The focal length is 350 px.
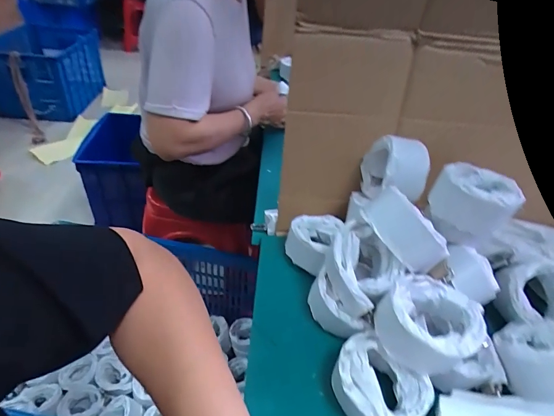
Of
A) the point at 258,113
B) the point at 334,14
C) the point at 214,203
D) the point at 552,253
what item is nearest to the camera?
the point at 552,253

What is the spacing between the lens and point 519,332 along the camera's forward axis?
0.422 meters

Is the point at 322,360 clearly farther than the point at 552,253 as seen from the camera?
No

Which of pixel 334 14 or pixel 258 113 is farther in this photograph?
pixel 258 113

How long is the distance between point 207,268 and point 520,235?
78.0 cm

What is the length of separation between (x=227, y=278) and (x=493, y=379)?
2.507 ft

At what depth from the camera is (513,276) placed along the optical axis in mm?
464

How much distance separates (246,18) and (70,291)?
63.5 centimetres

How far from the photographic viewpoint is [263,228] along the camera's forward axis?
1.952 feet

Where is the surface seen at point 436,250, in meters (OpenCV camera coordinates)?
(0.187, 0.049, 0.407)

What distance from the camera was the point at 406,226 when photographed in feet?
1.293

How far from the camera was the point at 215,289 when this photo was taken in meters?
1.086

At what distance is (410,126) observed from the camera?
20.40 inches

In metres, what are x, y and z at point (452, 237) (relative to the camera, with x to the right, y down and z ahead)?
(0.229, 0.039, 0.454)

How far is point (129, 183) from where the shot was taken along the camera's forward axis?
1.400 m

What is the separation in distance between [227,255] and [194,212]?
6.31 inches

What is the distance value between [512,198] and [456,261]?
10.1cm

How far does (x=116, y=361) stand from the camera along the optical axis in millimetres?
1032

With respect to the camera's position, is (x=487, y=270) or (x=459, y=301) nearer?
(x=459, y=301)

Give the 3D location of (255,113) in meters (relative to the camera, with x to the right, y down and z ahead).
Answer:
(-0.051, -0.221, 0.817)

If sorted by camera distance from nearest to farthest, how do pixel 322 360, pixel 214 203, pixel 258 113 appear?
pixel 322 360
pixel 258 113
pixel 214 203

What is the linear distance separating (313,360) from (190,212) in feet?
2.330

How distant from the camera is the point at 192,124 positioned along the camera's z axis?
0.673 metres
